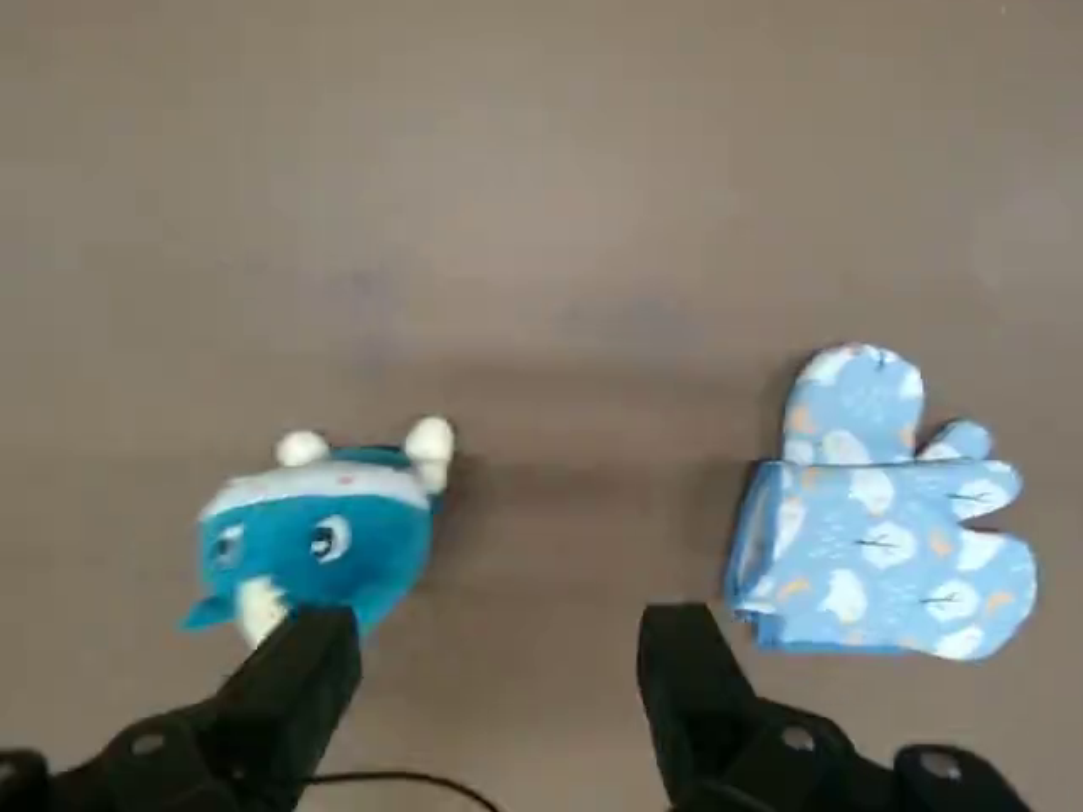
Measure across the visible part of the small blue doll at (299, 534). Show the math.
Real span ≈ 13.4 cm
Edge pixels: (201, 544), (430, 522)
Span in the image = √((430 − 201)² + (544 − 522)²) = 230 px
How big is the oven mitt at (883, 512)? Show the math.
Real span ≈ 25.4 cm
Edge pixels: (876, 651), (892, 352)
Span in the image = √((892 − 876)² + (651 − 352)²) = 299 px
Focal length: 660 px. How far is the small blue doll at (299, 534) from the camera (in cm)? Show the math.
Distance from the camera = focal length × real span / span in the image = 660 × 13.4 / 230 = 38.5 cm
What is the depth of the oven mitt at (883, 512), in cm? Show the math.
Distance from the camera = focal length × real span / span in the image = 660 × 25.4 / 299 = 56.1 cm
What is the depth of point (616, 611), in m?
0.56
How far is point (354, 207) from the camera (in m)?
0.49
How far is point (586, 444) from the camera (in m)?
0.53
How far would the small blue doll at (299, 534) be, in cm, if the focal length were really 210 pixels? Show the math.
Distance from the camera = focal length × real span / span in the image = 210 × 13.4 / 230 = 12.2 cm
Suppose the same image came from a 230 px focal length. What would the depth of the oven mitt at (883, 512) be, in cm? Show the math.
Distance from the camera = focal length × real span / span in the image = 230 × 25.4 / 299 = 19.5 cm
